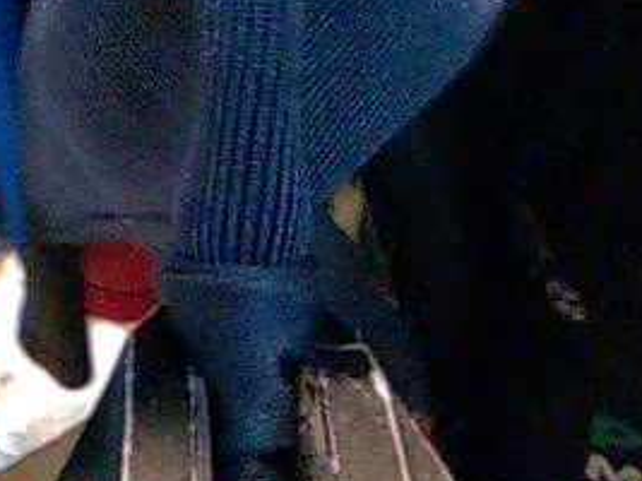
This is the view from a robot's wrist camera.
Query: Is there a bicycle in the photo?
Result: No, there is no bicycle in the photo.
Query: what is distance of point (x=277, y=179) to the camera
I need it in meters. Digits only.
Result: 0.090
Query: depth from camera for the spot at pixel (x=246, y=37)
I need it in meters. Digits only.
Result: 0.088
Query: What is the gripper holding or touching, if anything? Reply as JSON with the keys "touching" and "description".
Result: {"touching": true, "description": "dark blue fabric with a ribbed section"}
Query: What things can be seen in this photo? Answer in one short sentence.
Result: In view are ribbed dark blue fabric, two gripper fingers, a red object, something white and a large dark area.
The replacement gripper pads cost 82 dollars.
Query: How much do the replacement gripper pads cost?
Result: The replacement gripper pads cost 82 dollars.
